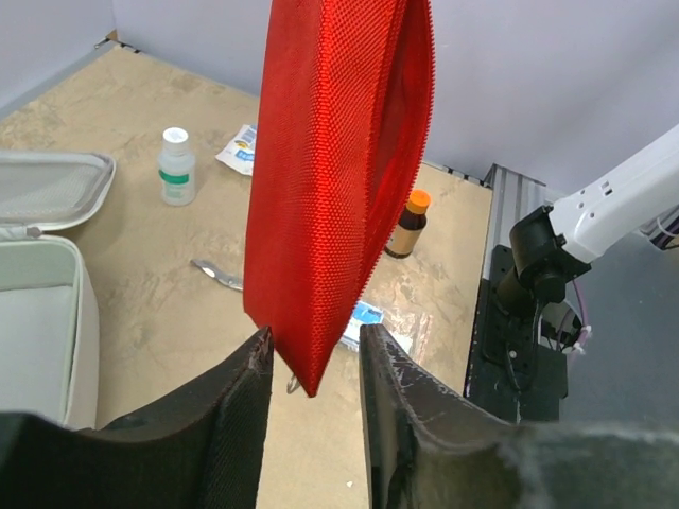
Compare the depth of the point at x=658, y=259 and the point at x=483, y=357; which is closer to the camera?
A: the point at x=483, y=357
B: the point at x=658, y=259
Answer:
A: the point at x=483, y=357
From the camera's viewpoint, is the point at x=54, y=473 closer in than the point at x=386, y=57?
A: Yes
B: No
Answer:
A: Yes
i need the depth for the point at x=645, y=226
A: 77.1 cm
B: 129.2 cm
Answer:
A: 77.1 cm
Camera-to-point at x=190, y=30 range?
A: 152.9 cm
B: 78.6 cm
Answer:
B: 78.6 cm
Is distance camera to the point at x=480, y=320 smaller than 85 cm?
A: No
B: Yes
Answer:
B: Yes
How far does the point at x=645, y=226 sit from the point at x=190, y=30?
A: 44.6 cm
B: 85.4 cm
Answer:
B: 85.4 cm
